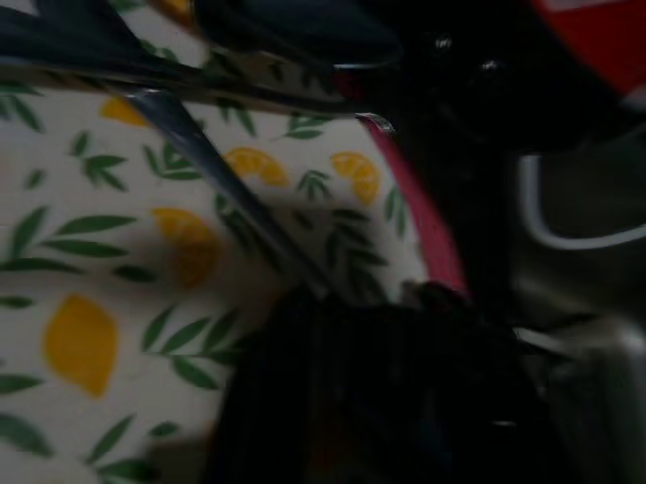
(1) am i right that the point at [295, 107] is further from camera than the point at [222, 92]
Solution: yes
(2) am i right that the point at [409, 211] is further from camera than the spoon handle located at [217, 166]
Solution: yes
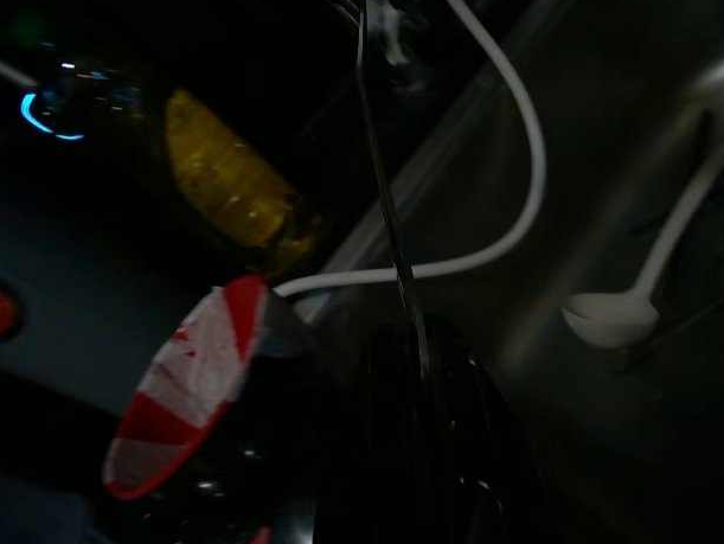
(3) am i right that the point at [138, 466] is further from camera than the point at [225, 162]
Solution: no
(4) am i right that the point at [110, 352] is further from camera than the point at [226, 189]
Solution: no
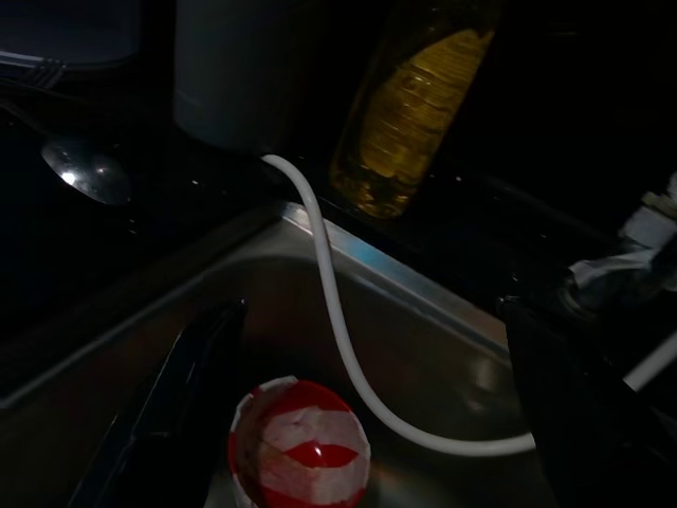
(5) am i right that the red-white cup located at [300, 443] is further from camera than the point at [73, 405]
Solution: yes
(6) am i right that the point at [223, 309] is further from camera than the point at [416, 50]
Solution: no
